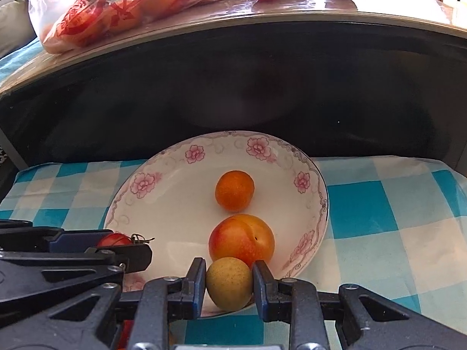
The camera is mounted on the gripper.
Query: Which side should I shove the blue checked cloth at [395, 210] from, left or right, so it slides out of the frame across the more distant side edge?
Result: Right.
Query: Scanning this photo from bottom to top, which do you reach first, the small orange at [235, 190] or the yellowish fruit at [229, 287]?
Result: The yellowish fruit.
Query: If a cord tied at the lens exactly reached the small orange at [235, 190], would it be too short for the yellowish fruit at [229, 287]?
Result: No.
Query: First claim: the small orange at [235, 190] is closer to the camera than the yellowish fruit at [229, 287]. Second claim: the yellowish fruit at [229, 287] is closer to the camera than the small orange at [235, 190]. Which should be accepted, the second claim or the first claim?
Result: The second claim.
